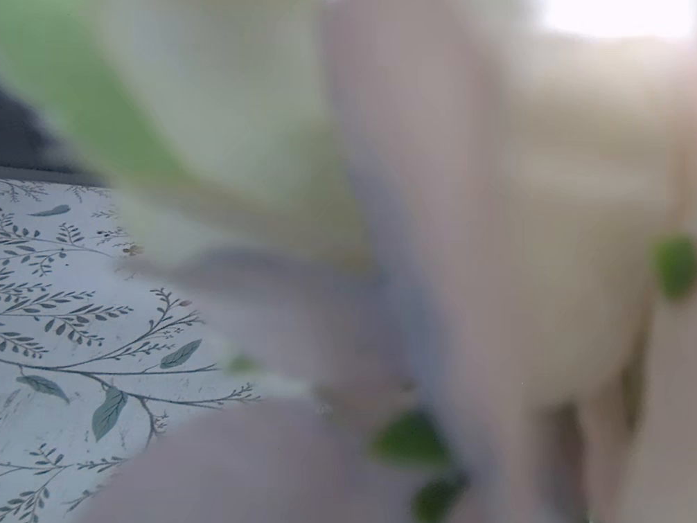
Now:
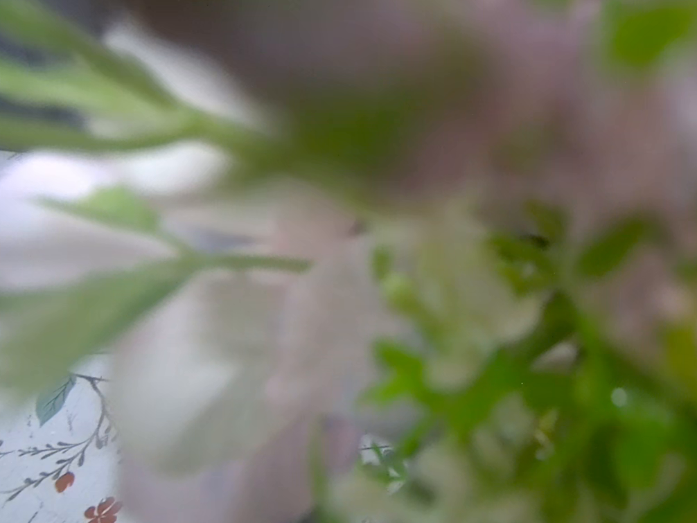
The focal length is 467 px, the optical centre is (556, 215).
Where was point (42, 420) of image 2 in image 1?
[98, 435]
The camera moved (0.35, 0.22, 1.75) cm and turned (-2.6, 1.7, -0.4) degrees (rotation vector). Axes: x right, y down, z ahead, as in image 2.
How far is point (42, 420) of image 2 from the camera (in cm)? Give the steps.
In image 1: (98, 435)
Lens distortion: small, but non-square pixels can throw off triangulation
Estimated depth: about 28.8 cm
